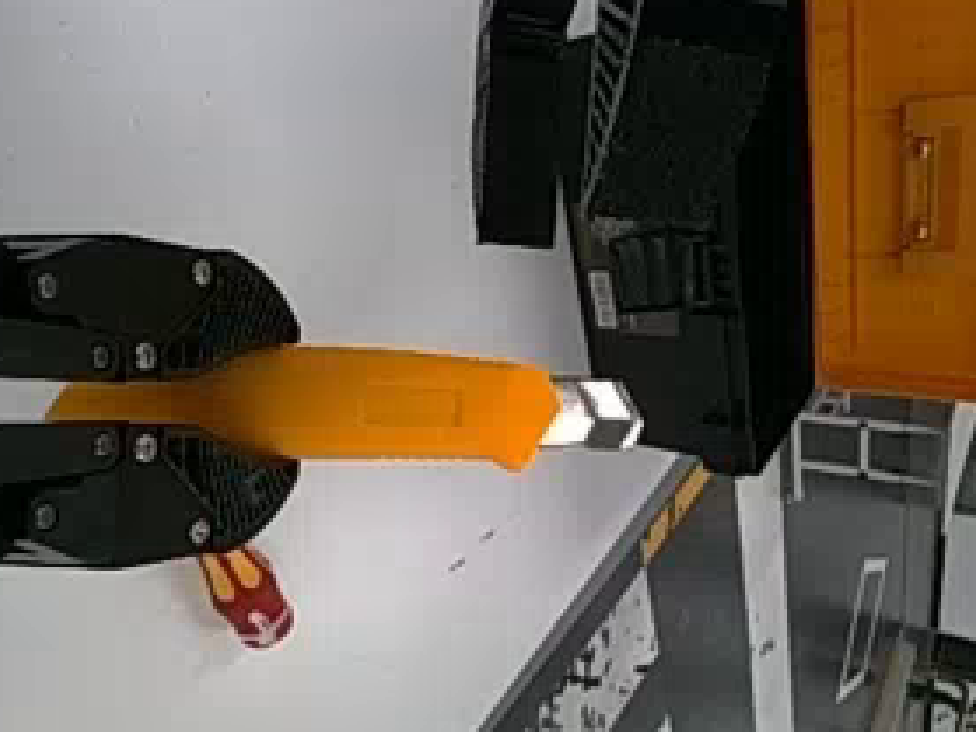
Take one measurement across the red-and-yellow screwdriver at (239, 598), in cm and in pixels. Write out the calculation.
True size ≈ 2.9 cm
Edges: (219, 608), (276, 582)
Apparent size = √((276 - 219)² + (608 - 582)²) = 63 px
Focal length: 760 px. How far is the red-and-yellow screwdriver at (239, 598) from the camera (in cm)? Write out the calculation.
Depth = focal length · true size / apparent size = 760 · 2.9 / 63 = 35.0 cm
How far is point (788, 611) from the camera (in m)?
4.135
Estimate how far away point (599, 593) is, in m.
2.342
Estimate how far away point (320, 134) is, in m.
0.412
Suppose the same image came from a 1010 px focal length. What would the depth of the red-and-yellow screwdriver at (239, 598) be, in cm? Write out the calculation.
Depth = focal length · true size / apparent size = 1010 · 2.9 / 63 = 46.5 cm
